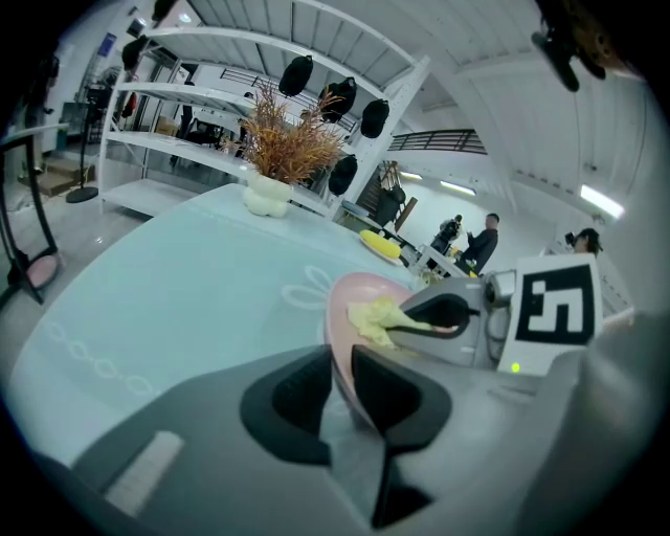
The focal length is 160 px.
- Estimate the distance that separates pixel (371, 235) and the plate at (339, 318). Report lengths in inches.
- 16.1 in
- In this photo, does the plate at (339, 318) lie less than 10 in from the point the shot was taken from?
- yes
- Is pixel (225, 209) or is pixel (403, 131) the farther one from the camera?
- pixel (403, 131)
- Which of pixel (371, 235) and pixel (278, 313) is the camera farther from?
- pixel (371, 235)
- Depth-wise, which is further back, pixel (409, 375) or pixel (226, 219)?
- pixel (226, 219)
- What's the range from the camera to pixel (404, 142), in inches?
- 172.6 in
- What's the distance between pixel (278, 313) and pixel (226, 219), in inches?
- 7.9 in
